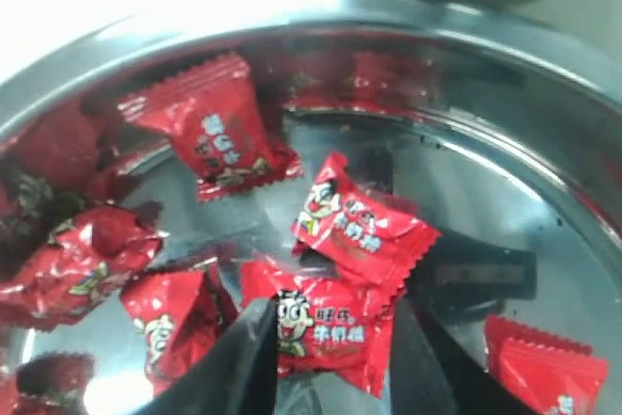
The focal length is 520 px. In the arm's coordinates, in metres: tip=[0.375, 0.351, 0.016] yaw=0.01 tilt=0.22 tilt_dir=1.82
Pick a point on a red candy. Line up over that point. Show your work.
Red candy: at (205, 107)
Spot straight below the gripper: (339, 316)
Error right in the image ≈ -0.029 m
Error up in the image ≈ 0.051 m
Image right, in the arm's axes = (cos(yaw), sin(yaw)) = (cos(0.01), sin(0.01)) = (1.000, 0.010)
Image up, in the arm's axes = (-sin(yaw), cos(yaw)) = (-0.010, 1.000)
Move = error right × image right + error up × image up = -0.029 × (1.000, 0.010) + 0.051 × (-0.010, 1.000) = (-0.030, 0.051) m
Target = tip + move = (0.375, 0.351) + (-0.030, 0.051) = (0.345, 0.402) m
Length of the move = √((-0.030)² + 0.051²) = 0.059 m
Lined up before moving (within 0.02 m)? 0.059 ≥ 0.02, so no
